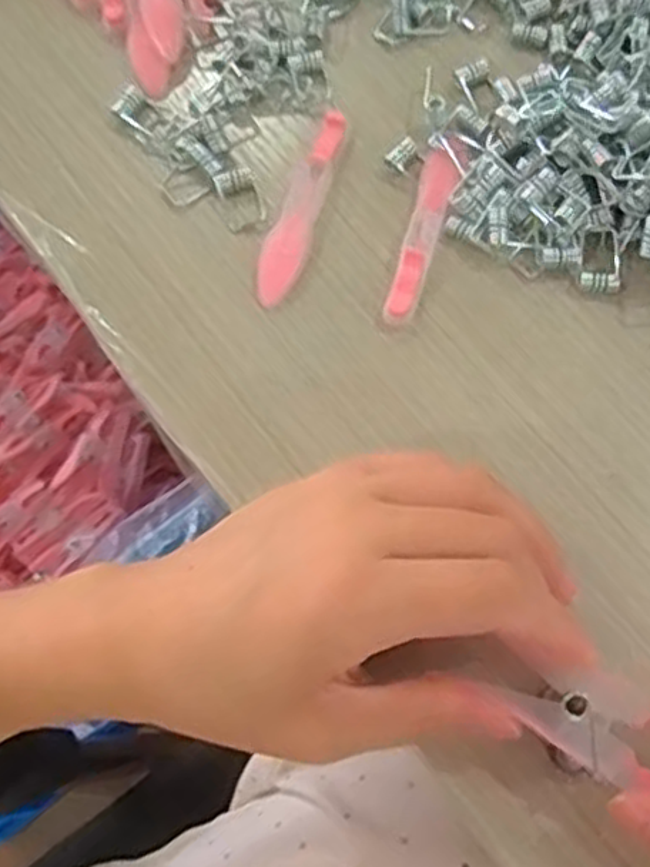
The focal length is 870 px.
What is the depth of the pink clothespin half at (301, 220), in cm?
31.5
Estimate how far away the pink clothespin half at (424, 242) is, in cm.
30.9
